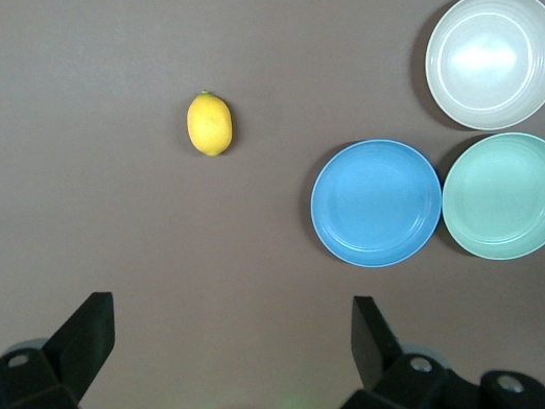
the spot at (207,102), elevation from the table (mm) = 51
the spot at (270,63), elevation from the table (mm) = 0
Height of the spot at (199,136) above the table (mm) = 60
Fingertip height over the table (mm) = 461
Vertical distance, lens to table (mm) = 613
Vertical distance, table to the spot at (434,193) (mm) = 19
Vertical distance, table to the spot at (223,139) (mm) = 51
